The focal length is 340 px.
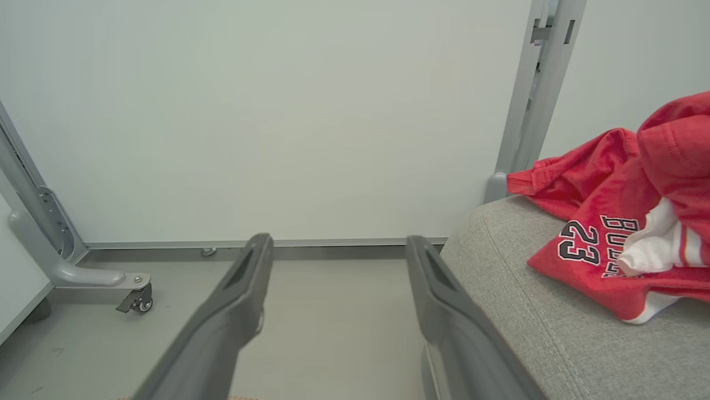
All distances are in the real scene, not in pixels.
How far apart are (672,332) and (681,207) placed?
0.09m

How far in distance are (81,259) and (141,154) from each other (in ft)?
1.21

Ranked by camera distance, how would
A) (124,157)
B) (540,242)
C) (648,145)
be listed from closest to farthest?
(648,145) < (540,242) < (124,157)

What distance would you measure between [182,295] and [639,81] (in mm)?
984

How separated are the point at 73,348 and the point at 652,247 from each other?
89.9 cm

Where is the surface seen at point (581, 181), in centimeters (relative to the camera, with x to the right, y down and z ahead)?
(21.5, -1.7, 33.3)

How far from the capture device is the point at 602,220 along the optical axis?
284mm

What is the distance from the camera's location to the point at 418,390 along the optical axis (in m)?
0.55

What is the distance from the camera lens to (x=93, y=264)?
81.6 centimetres

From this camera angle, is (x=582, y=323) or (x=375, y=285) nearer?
(x=582, y=323)

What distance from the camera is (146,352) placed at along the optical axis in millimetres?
602

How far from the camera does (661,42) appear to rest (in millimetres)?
569

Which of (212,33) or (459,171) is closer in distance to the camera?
(212,33)

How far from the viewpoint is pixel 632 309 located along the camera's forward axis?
23.9 centimetres

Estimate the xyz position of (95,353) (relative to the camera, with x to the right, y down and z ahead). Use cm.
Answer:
(-51.3, 30.4, 59.6)

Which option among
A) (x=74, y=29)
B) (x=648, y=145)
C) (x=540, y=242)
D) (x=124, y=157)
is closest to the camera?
(x=648, y=145)

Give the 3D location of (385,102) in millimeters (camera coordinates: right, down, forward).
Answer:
(54, -173, 613)

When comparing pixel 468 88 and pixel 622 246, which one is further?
pixel 468 88

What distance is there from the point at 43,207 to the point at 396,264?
809 mm

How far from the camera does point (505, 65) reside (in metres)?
0.59

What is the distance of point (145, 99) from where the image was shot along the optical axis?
1.942ft

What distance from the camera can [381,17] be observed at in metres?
0.55

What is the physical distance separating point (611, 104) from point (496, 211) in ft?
1.33
